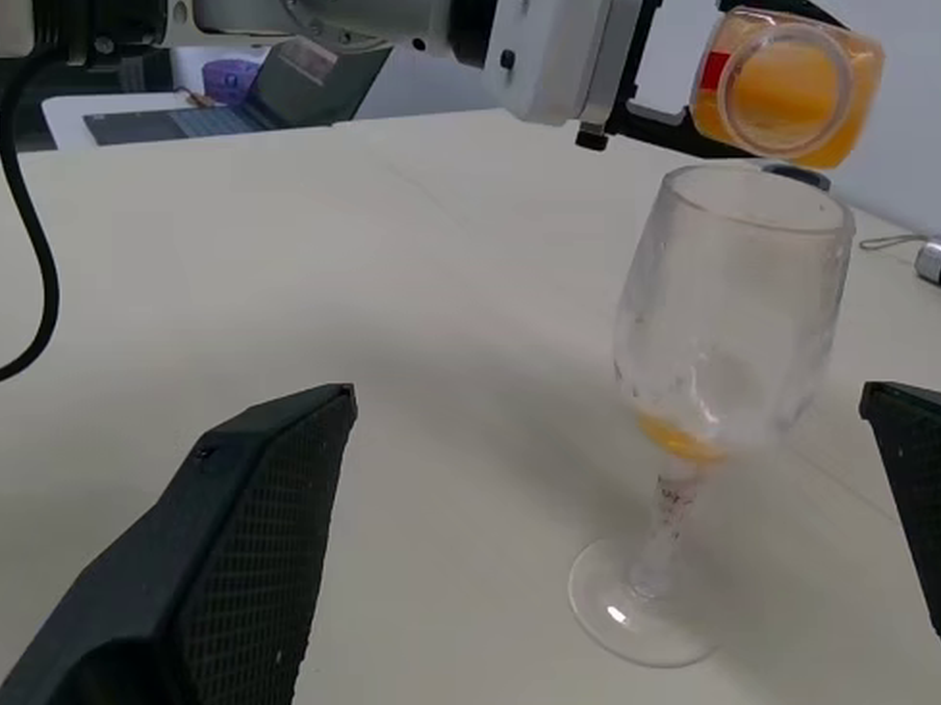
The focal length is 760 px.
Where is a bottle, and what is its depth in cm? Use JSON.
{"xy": [784, 89], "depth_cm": 21.5}
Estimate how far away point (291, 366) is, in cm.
41.6
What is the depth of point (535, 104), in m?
0.24
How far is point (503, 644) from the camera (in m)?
0.29
